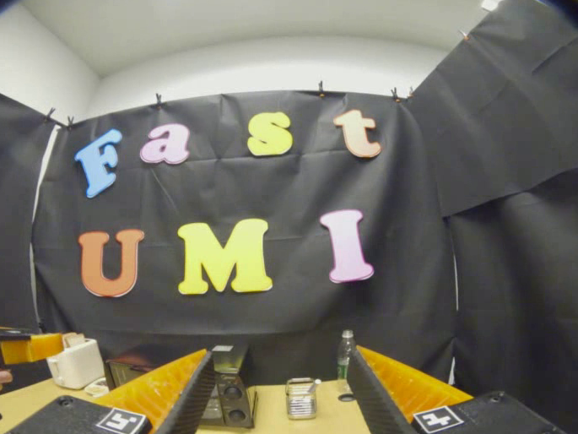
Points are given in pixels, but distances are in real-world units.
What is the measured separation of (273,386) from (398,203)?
935 millimetres

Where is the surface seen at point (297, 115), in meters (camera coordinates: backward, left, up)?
(-1.250, -0.045, 0.568)

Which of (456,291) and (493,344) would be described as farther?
(456,291)

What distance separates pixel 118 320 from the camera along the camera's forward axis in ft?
2.750

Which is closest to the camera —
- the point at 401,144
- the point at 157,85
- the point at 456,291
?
the point at 456,291

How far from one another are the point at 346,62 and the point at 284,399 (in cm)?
240.2

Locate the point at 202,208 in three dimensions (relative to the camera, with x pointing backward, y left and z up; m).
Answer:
(-1.064, 0.347, 0.042)

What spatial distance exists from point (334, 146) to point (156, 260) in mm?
935

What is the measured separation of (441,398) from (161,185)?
1.199 m

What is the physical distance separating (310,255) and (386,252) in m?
0.308

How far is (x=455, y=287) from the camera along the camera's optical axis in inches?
37.02

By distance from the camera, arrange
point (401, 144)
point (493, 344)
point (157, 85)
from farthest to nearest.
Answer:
point (157, 85) → point (401, 144) → point (493, 344)

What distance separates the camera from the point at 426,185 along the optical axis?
3.593 ft

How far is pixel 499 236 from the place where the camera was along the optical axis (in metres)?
0.712

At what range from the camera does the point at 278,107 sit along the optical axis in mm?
1262

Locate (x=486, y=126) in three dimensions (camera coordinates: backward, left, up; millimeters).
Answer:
(-754, -727, 409)

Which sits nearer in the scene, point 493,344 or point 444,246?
point 493,344

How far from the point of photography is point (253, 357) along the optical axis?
85.1 centimetres

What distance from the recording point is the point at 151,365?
1.559 feet

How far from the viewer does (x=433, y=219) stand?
1.039 metres

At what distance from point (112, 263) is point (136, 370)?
631 mm

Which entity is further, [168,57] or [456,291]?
[168,57]

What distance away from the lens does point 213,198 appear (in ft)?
3.570
